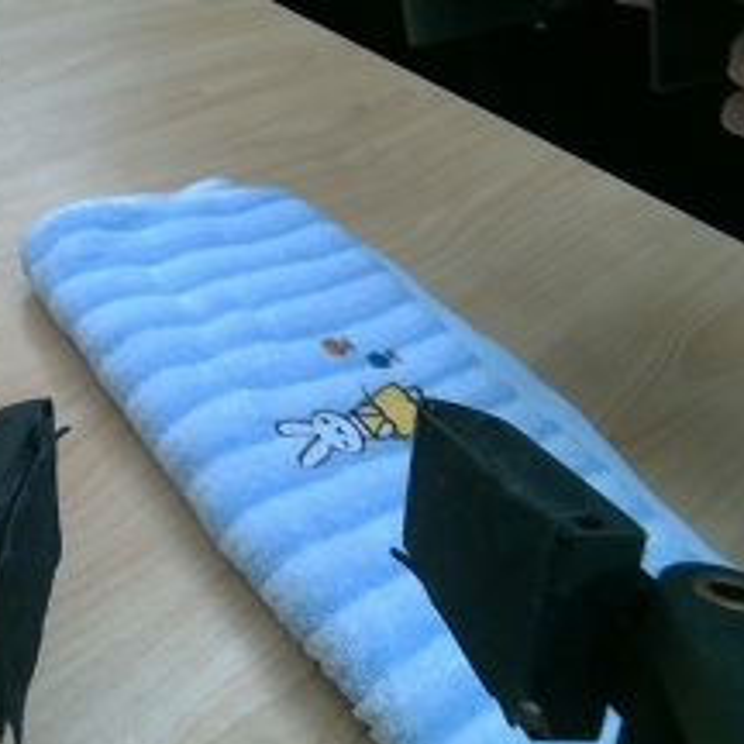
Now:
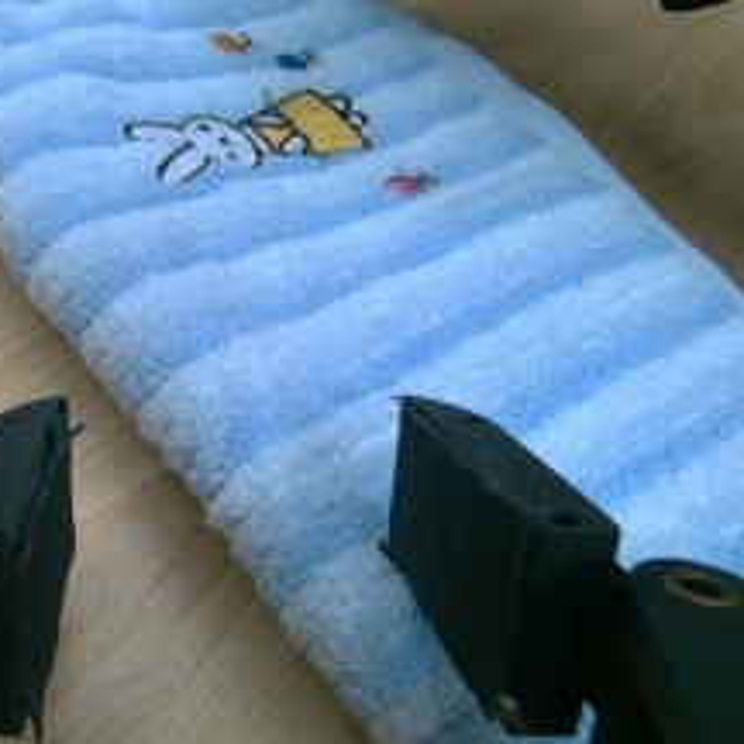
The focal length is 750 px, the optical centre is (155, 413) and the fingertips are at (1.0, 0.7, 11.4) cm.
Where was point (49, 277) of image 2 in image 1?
[238, 541]
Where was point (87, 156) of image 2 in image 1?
[255, 452]
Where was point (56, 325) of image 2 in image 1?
[241, 571]
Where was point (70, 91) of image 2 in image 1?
[240, 403]
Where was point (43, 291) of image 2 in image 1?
[233, 549]
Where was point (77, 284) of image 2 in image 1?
[258, 548]
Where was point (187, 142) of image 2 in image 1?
[316, 435]
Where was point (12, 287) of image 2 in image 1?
[208, 542]
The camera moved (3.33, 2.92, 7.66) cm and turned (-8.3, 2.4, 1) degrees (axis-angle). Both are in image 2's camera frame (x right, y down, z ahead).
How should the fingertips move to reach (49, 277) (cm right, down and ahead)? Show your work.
In image 1: (238, 541)
Lens distortion: small
Without the rotation = (238, 541) rotated by (8.3, -2.4, -1) degrees = (207, 430)
Shift in x = 207 - 49 = 158 px
Pixels from centre = 207 - 155 = 52 px
Depth = (focal length · move right - pixels from centre · move ahead) / shift = (750 · 3.33 - 52 · 7.66) / 158 = (2497.5 - 398.32) / 158 = 2099.18 / 158 = 13.3 cm
Right of the camera = (x - centre x) · depth / focal length = (49 - 155) · 13.3 / 750 = -1.9 cm
Down from the camera = (y - centre y) · depth / focal length = (277 - 413) · 13.3 / 750 = -2.4 cm
Offset = (right, down, depth) - fingertips = (-1.9, -2.4, 13.3) - (1.0, 0.7, 11.4) = (-2.9, -3.1, 1.9) cm
If I closed now, would that point be between the fingertips? no
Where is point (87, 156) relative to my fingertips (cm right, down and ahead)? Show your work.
In image 1: (255, 452)
Lens distortion: small
Without the rotation = (255, 452) rotated by (8.3, -2.4, -1) degrees = (223, 342)
Shift in y = 342 - 156 = 186 px
Pixels from centre = 342 - 413 = -71 px
Depth = (focal length · move down - pixels from centre · move ahead) / shift = (750 · 2.92 - (-71) · 7.66) / 186 = (2190 - (-543.86)) / 186 = 2733.86 / 186 = 14.7 cm
Right of the camera = (x - centre x) · depth / focal length = (87 - 155) · 14.7 / 750 = -1.3 cm
Down from the camera = (y - centre y) · depth / focal length = (156 - 413) · 14.7 / 750 = -5.0 cm
Offset = (right, down, depth) - fingertips = (-1.3, -5.0, 14.7) - (1.0, 0.7, 11.4) = (-2.3, -5.7, 3.3) cm
If I closed now, would that point be between the fingertips? no
